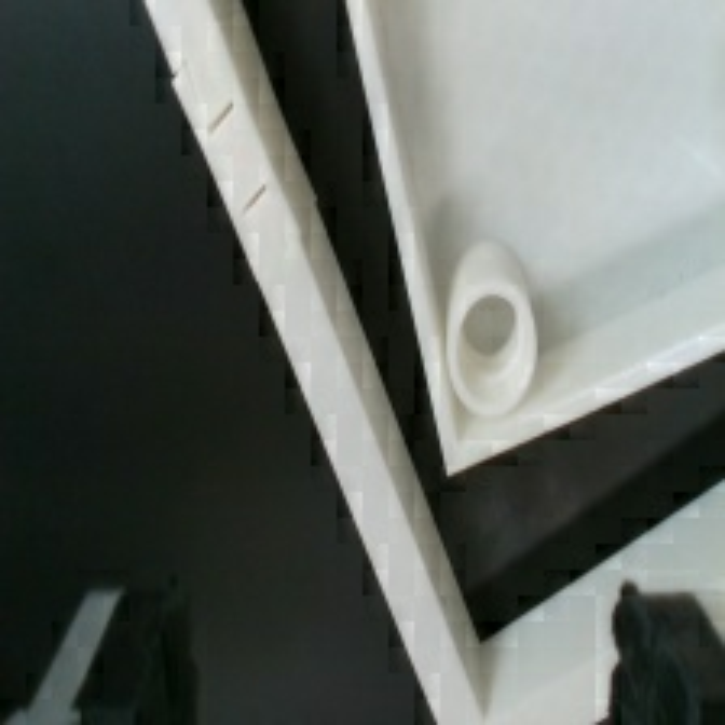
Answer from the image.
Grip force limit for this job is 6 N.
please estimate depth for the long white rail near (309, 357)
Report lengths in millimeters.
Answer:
About 205 mm
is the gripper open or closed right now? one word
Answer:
Open
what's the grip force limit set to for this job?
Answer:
6 N
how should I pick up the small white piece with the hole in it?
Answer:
Grip it gently by its rim, keeping the fingers clear of the tray walls.
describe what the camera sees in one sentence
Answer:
A white tray-like container with a small white ring-shaped piece in its corner, next to a long white edge and dark surfaces, with dark gripper parts at the bottom of the view.
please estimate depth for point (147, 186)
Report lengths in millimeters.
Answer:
About 222 mm
